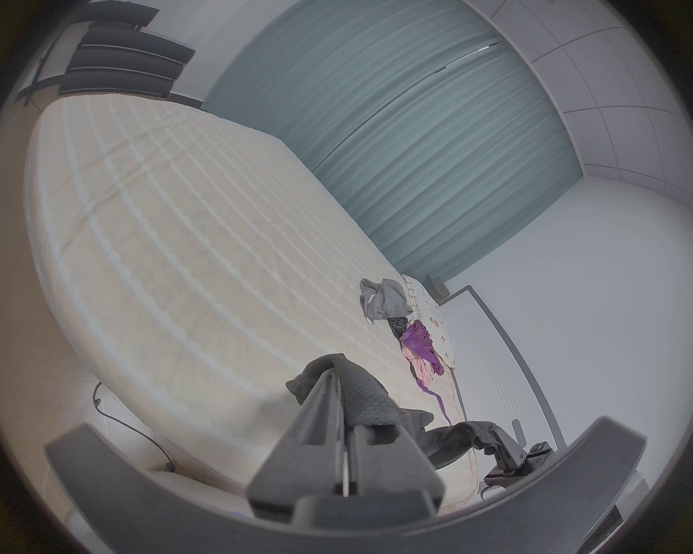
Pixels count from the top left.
So how far away from us is the point at (x=413, y=392) in this picture (centimetres)?

57 cm

Camera-wise, the point at (x=269, y=256) or the point at (x=267, y=411), which is closer?

the point at (x=267, y=411)

Tell me the distance between the camera and the point at (x=344, y=241). (Unit: centimetres)

91 cm

the point at (x=453, y=205) or the point at (x=271, y=276) nearer to camera

the point at (x=271, y=276)

